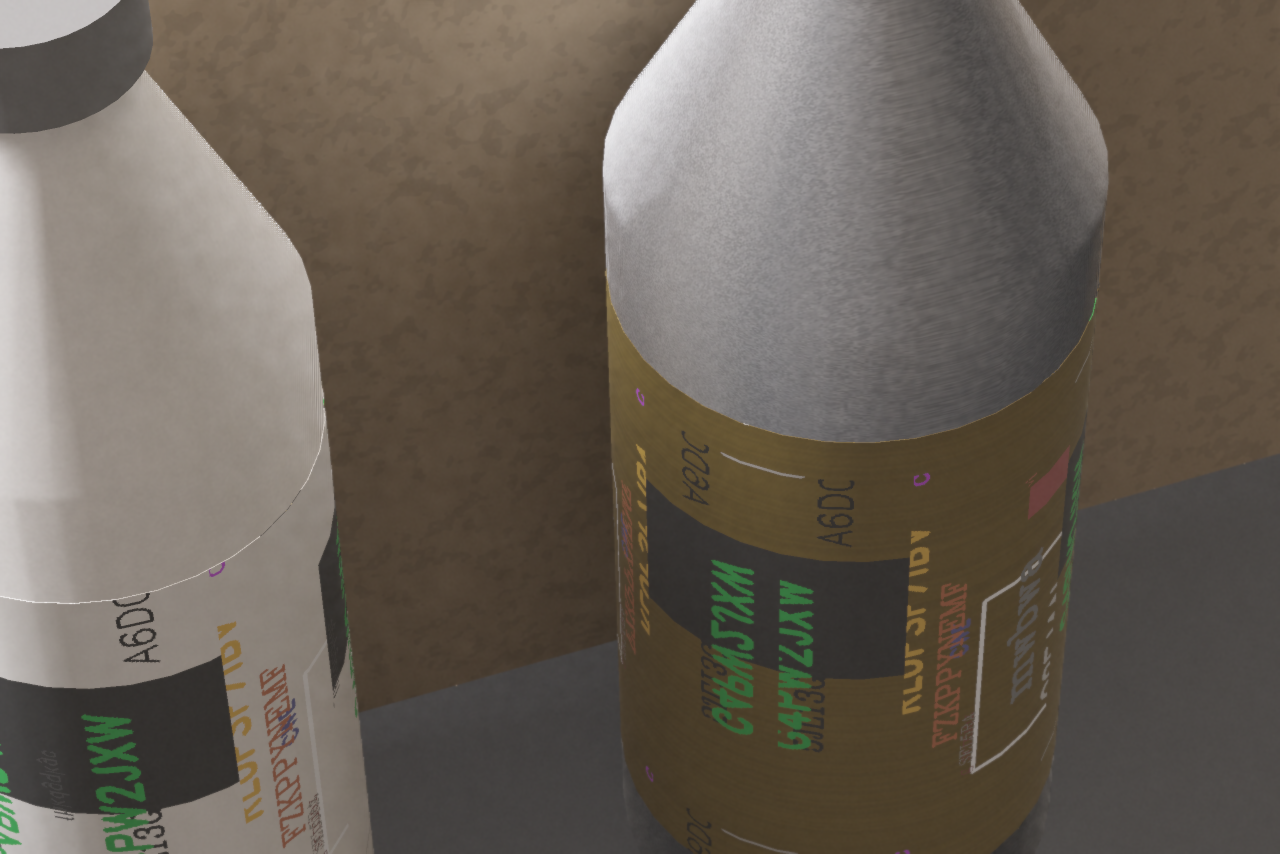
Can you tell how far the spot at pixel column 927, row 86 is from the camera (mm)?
approx. 486 mm
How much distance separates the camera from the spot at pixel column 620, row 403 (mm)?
approx. 537 mm
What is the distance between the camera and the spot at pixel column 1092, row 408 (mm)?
approx. 635 mm
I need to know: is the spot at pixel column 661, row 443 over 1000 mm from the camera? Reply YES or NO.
NO
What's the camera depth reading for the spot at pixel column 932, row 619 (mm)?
approx. 537 mm
